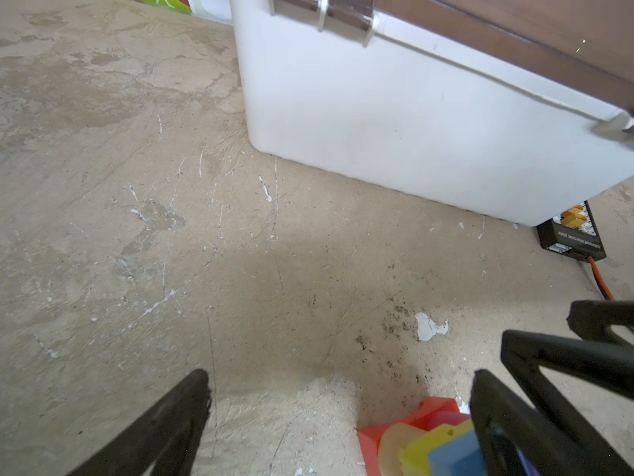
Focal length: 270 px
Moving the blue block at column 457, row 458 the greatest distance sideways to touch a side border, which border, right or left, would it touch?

left

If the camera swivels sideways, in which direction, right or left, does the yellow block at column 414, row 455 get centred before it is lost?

right

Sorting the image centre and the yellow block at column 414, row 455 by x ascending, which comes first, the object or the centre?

the centre

